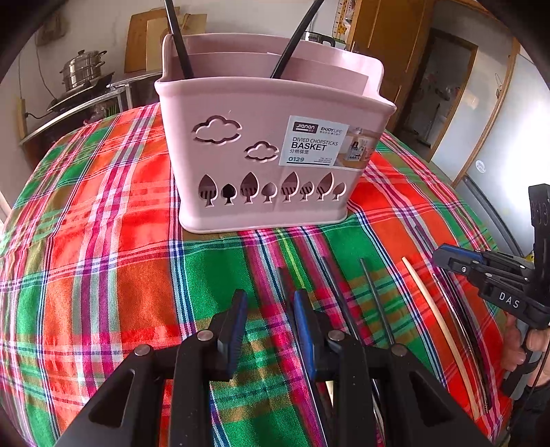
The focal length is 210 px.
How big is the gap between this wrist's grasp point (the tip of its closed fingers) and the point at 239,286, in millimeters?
21

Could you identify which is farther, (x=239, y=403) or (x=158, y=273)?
(x=158, y=273)

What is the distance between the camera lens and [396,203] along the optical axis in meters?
0.21

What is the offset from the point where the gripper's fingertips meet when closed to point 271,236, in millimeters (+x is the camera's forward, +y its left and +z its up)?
(29, 0, 38)

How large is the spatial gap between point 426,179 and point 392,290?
24.8cm

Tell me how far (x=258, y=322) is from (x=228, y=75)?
158 millimetres

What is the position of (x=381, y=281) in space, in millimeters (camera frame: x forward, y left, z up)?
(147, -85, -32)

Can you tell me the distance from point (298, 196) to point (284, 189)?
1.4 centimetres

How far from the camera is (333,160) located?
12.9 cm

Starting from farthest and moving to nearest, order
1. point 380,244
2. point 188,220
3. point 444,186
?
point 444,186
point 380,244
point 188,220

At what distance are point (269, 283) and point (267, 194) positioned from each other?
0.06 metres

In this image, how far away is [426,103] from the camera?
2.18 meters

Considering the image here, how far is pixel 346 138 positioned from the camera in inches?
4.53

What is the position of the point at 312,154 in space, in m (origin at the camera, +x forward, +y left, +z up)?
(0.123, -0.025, 0.054)

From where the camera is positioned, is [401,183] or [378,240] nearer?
[378,240]

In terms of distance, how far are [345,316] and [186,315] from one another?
101mm

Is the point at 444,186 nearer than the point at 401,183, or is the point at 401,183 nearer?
the point at 401,183

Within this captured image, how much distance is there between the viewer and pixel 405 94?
1154mm

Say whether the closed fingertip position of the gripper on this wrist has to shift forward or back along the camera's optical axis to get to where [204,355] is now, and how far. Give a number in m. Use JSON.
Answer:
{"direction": "back", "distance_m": 0.063}

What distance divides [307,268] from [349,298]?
0.04m

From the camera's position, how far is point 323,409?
0.09 meters

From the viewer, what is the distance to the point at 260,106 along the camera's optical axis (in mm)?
91

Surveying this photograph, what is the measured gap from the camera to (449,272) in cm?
16.2

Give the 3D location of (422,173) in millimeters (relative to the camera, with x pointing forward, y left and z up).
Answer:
(283, -260, 116)

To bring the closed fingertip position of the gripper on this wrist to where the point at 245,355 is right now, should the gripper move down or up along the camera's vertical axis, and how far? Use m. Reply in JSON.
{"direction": "down", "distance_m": 0.030}

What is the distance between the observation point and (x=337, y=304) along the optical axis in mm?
133

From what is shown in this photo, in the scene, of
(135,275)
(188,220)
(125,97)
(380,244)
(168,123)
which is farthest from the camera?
(125,97)
